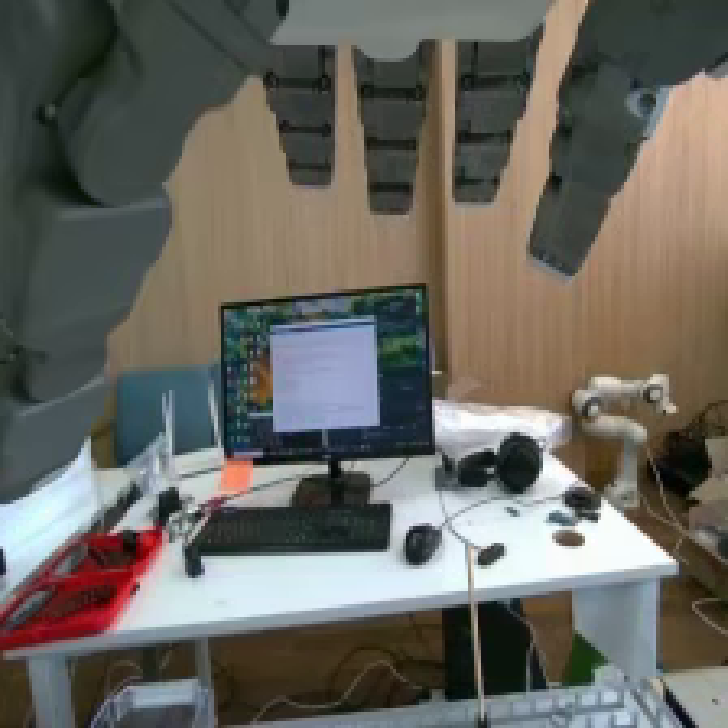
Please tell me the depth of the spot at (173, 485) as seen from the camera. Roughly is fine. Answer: Its depth is about 1.28 m.
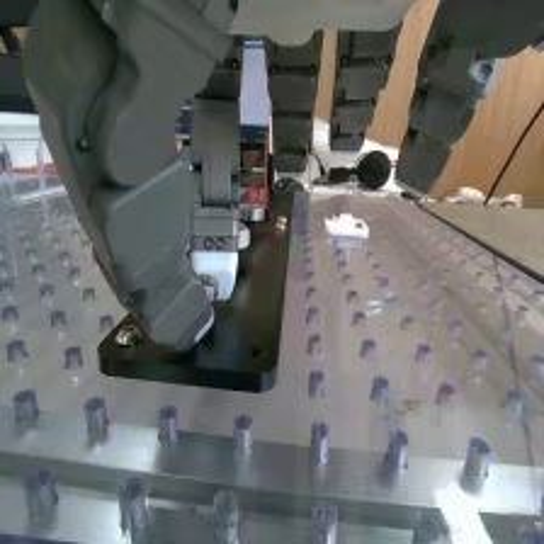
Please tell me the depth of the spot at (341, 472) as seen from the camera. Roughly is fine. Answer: Its depth is about 0.09 m.
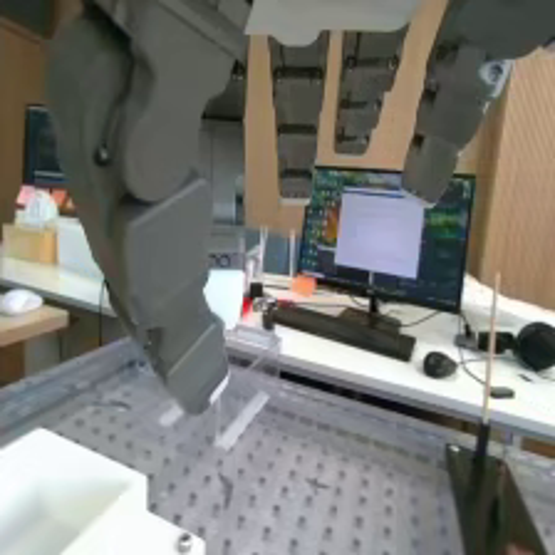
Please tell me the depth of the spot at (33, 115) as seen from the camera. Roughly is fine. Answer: Its depth is about 1.67 m.
